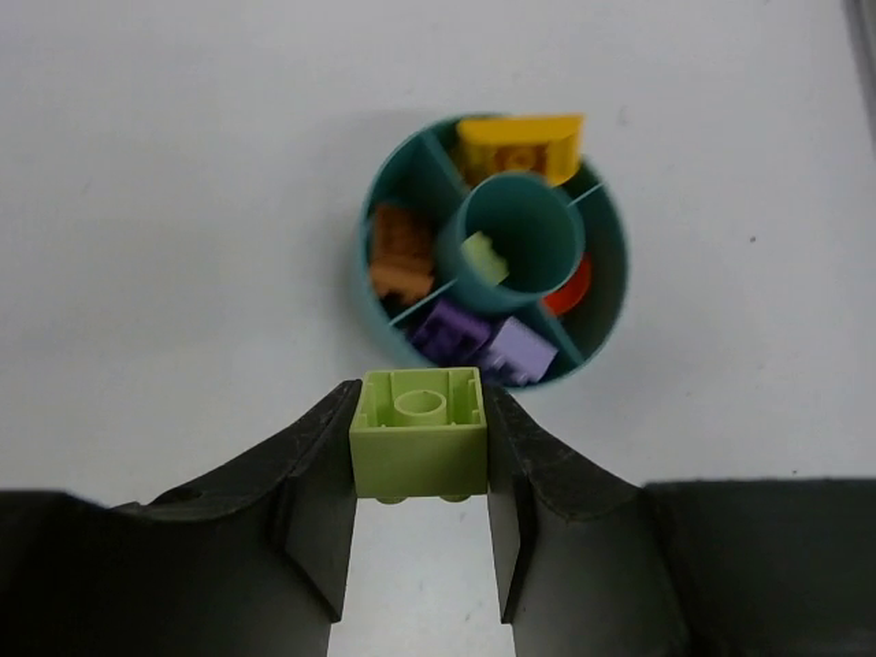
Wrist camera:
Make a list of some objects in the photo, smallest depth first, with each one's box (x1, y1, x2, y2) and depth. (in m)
1. brown toy block: [370, 261, 434, 305]; 0.260 m
2. yellow toy block: [457, 115, 584, 186]; 0.266 m
3. lavender toy block: [478, 318, 557, 386]; 0.273 m
4. lavender toy block: [409, 300, 491, 367]; 0.280 m
5. teal divided round container: [352, 118, 628, 389]; 0.283 m
6. brown toy block: [371, 203, 434, 274]; 0.305 m

